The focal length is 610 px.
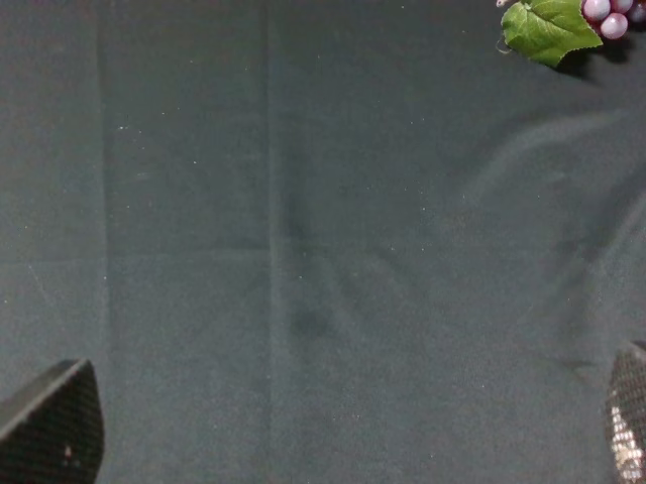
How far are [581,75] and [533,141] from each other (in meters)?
0.08

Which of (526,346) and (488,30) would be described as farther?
(488,30)

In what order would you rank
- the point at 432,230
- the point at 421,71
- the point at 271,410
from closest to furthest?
the point at 271,410 → the point at 432,230 → the point at 421,71

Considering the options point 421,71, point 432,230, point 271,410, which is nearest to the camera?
point 271,410

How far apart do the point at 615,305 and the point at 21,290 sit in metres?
0.36

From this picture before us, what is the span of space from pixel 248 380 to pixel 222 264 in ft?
0.25

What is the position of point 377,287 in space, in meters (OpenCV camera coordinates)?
(0.033, 0.030, 0.376)

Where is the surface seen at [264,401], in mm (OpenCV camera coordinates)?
(-32, 90, 339)

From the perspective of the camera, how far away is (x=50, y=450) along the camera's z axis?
0.10m

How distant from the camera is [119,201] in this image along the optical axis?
0.40m

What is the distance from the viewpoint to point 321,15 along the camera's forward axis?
50.1cm

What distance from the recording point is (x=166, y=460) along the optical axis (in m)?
0.32

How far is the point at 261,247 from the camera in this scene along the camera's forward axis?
38.9cm

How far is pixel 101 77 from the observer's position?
0.46 m

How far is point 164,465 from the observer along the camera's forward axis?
1.055 feet

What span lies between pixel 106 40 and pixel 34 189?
0.467 feet

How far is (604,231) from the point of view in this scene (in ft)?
1.32

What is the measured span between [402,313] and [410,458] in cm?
8.3

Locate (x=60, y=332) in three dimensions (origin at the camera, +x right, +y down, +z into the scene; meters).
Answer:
(-0.151, 0.054, 0.357)

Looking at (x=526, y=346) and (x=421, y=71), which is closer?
(x=526, y=346)

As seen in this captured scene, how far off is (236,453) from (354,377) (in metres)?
0.07

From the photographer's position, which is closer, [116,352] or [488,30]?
[116,352]

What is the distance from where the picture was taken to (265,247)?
0.39 meters
